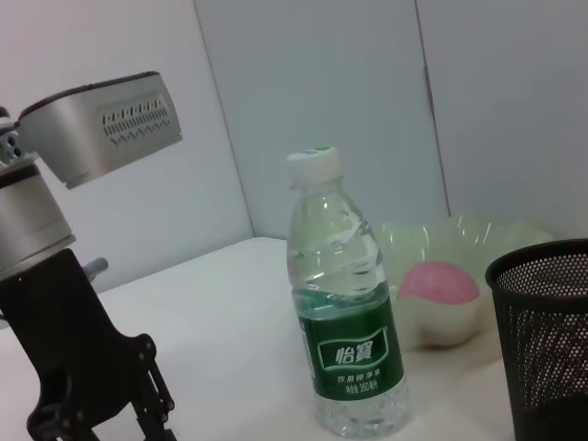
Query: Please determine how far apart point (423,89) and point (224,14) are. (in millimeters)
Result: 350 millimeters
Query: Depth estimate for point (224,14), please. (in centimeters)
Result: 85.1 centimeters
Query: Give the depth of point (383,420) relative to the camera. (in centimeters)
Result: 38.9 centimeters
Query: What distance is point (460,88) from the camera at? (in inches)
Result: 23.1 inches
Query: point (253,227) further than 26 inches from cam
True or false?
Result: true
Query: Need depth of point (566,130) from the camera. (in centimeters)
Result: 51.5 centimeters
